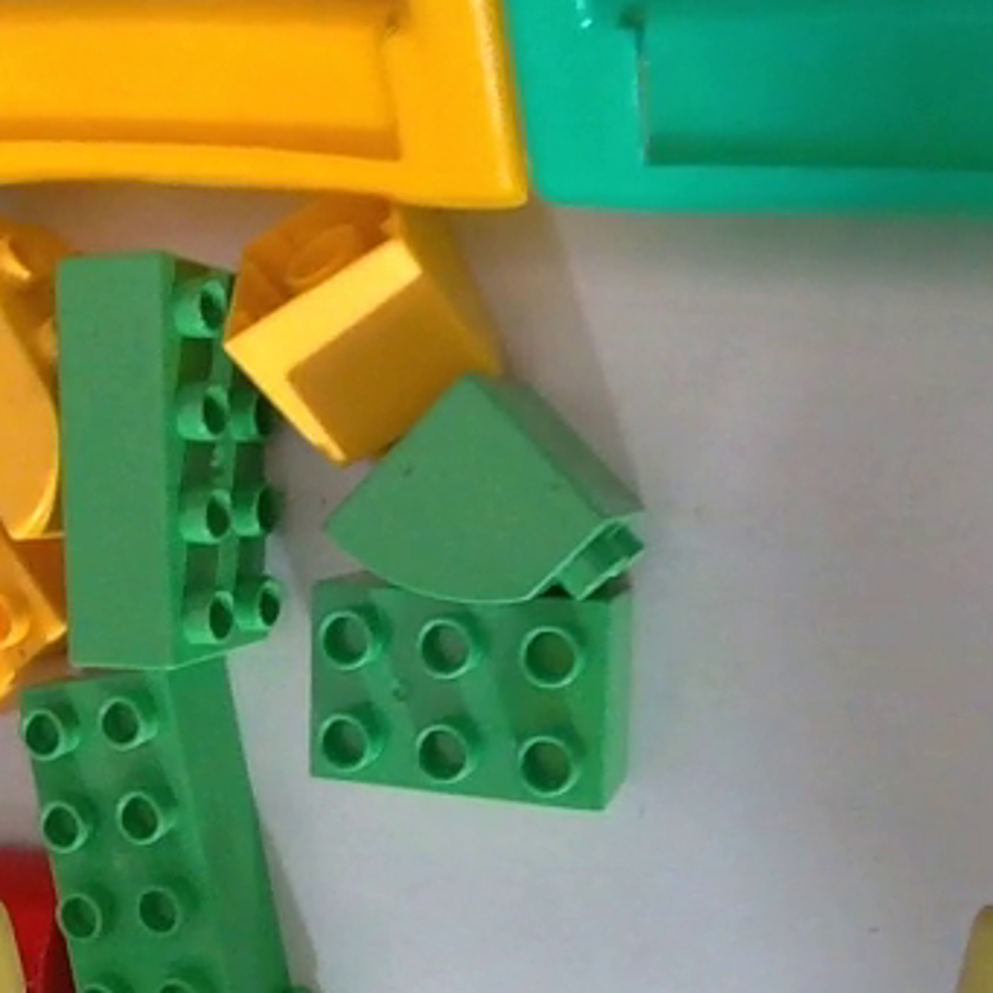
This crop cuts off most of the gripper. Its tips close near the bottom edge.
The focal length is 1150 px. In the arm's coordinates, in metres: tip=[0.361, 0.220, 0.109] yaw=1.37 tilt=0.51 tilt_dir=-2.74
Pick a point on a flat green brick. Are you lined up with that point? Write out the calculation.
Flat green brick: at (476, 691)
Where the gripper would land: (663, 730)
Error right in the picture ≈ -0.025 m
Error up in the picture ≈ 0.008 m
Picture right, in the arm's axes = (cos(yaw), sin(yaw)) = (cos(1.37), sin(1.37)) = (0.199, 0.980)
Picture up, in the arm's axes = (-sin(yaw), cos(yaw)) = (-0.980, 0.199)
Move = error right × picture right + error up × picture up = -0.025 × (0.199, 0.980) + 0.008 × (-0.980, 0.199) = (-0.013, -0.023) m
Goal = tip + move = (0.361, 0.220) + (-0.013, -0.023) = (0.348, 0.197) m
Distance to move = √((-0.013)² + (-0.023)²) = 0.026 m
Lined up (within 0.02 m)? 0.026 ≥ 0.02, so no
